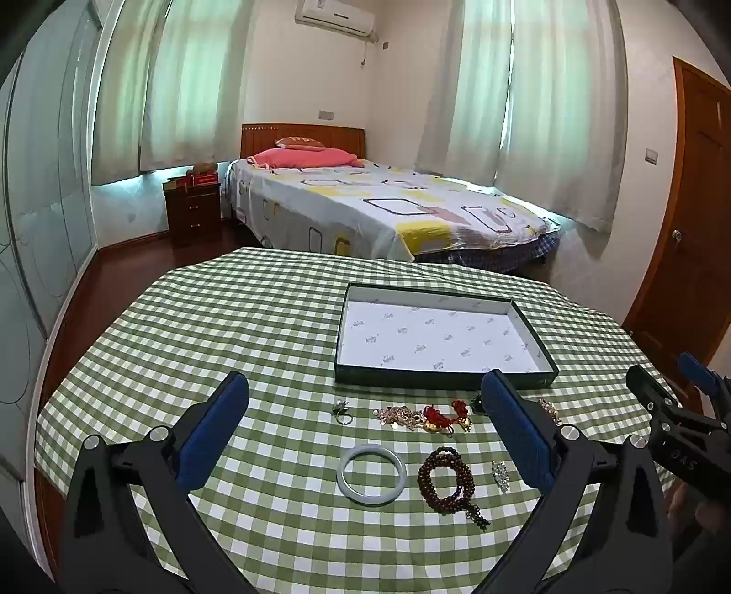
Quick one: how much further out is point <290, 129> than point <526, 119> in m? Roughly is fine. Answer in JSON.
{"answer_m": 0.9}
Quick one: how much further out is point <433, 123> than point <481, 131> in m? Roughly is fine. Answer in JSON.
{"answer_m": 0.3}
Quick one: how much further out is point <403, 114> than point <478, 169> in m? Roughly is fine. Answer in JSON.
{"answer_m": 0.5}
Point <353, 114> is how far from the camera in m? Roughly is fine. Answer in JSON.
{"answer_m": 2.6}
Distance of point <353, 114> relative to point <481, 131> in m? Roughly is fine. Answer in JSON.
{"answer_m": 1.5}
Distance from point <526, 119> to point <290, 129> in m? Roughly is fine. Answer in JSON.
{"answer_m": 2.0}
